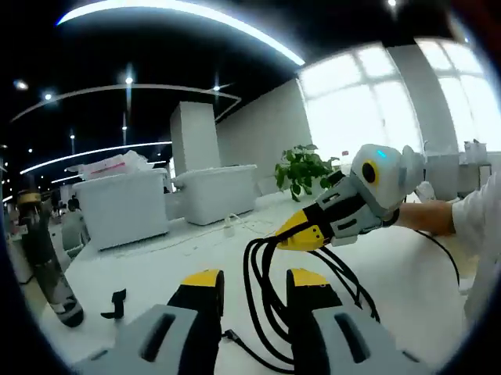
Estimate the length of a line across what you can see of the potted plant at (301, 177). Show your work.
Real size ≈ 31.0 cm
Edges: (292, 195), (315, 153)
Apparent size = √((315 - 292)² + (195 - 153)²) = 48 px
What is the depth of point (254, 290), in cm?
23.1
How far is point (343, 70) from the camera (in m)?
1.809
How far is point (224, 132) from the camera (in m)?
4.214
